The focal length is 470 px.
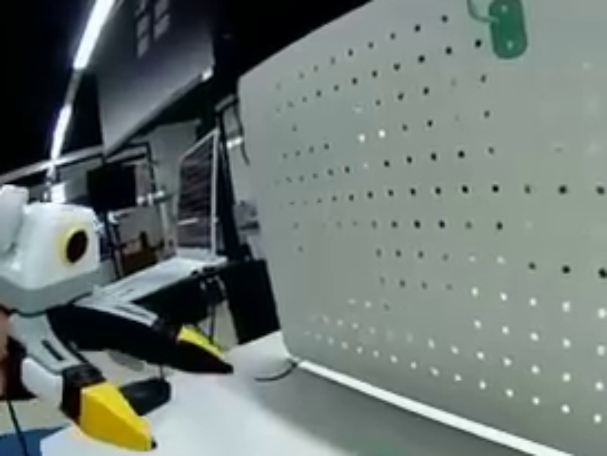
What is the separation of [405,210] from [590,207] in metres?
0.16

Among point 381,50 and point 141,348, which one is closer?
point 141,348

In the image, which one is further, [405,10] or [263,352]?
[263,352]

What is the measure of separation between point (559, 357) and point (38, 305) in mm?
352

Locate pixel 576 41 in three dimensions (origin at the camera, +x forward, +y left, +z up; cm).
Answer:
(23.1, -14.8, 12.2)

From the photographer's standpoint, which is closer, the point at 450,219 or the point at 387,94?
the point at 450,219

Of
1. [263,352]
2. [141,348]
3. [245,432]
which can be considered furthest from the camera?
[263,352]

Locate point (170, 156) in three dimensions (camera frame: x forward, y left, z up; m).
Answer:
(5.578, 1.638, 0.925)

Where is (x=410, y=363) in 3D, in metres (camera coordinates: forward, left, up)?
(0.407, -0.097, -0.123)

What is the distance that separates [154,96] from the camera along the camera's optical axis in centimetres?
86.0

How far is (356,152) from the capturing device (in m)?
0.41

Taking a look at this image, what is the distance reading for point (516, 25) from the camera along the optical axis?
0.861 feet

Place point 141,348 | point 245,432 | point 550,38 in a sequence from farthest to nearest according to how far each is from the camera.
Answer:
point 245,432, point 141,348, point 550,38

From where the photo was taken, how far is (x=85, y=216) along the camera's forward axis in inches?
11.90

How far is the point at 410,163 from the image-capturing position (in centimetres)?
36.2

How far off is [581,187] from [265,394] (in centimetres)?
41.5

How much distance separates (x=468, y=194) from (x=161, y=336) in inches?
9.49

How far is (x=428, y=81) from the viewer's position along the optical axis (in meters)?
0.33

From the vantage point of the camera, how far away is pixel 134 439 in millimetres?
216

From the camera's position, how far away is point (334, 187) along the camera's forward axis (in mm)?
448

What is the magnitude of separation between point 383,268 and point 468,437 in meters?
0.17

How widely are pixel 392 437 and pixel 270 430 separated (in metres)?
0.13

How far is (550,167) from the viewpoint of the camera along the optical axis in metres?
0.26
